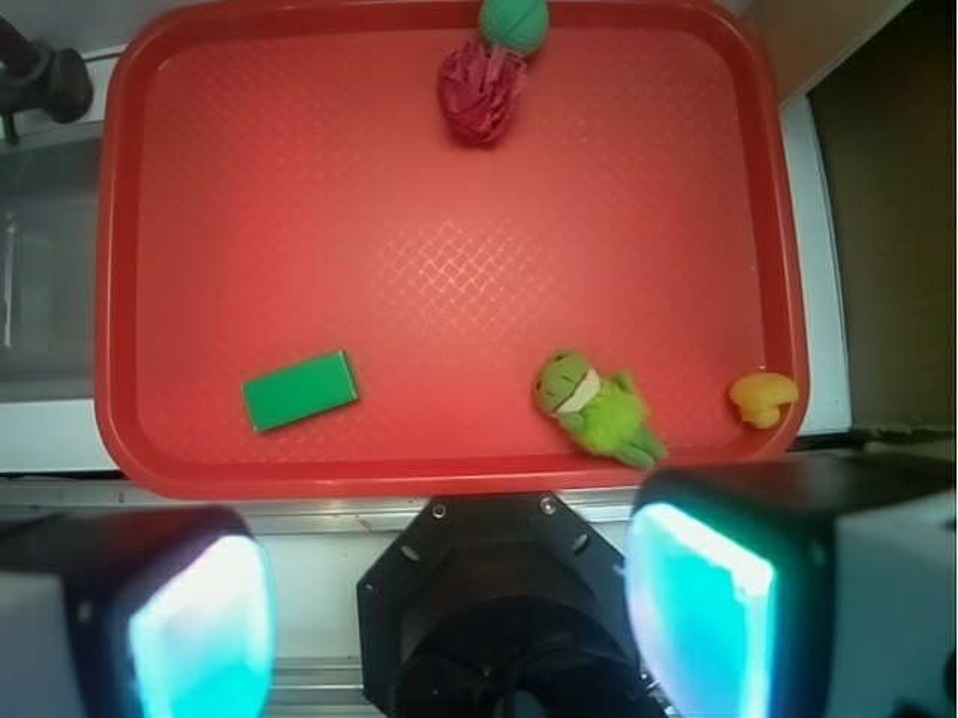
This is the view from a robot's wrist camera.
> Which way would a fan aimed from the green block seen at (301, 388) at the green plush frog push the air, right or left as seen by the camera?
right
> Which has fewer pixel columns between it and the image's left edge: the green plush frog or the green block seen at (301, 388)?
the green block
